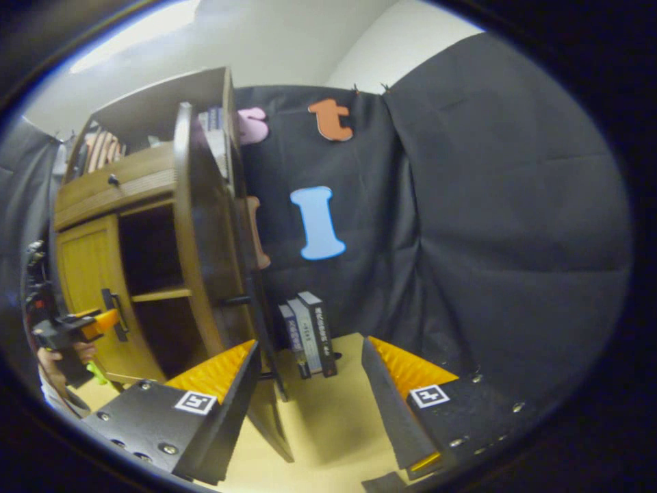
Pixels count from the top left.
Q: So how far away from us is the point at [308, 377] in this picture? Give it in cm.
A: 52.2 cm
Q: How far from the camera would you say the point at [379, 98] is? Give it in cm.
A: 96.0 cm
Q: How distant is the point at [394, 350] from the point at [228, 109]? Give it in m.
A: 0.655 m
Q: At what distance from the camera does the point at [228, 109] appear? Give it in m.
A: 0.431 m
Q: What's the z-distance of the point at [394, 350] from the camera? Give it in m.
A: 0.116 m
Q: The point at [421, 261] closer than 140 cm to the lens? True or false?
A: True
